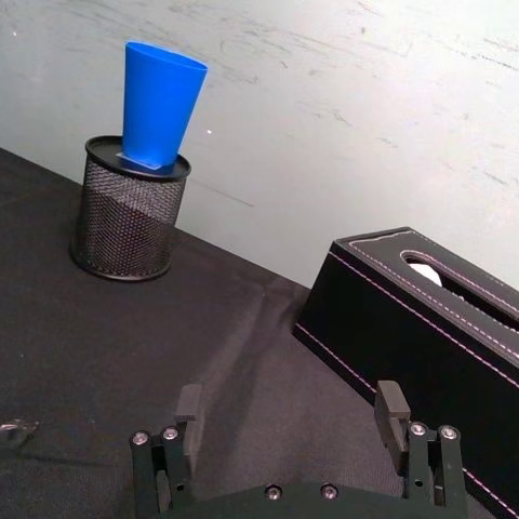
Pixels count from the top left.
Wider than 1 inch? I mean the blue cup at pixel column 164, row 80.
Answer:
yes
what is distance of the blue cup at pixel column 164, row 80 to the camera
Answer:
12.0 inches
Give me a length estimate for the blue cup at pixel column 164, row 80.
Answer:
3.7 inches
